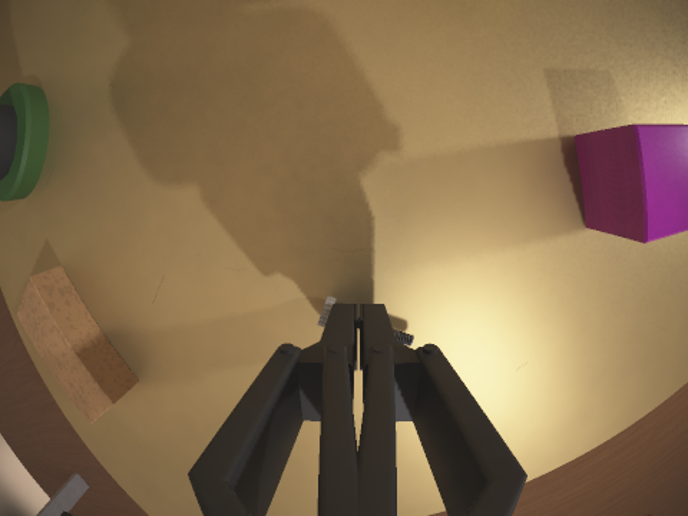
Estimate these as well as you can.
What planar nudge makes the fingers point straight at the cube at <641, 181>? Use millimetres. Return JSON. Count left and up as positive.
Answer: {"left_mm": -108, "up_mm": 72}
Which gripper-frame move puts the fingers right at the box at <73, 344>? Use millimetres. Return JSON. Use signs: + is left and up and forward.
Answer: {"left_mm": 174, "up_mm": -22, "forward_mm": -7}
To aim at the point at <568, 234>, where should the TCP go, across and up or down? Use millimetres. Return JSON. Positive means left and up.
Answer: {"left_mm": -105, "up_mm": 43}
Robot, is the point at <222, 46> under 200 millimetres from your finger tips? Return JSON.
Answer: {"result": true}
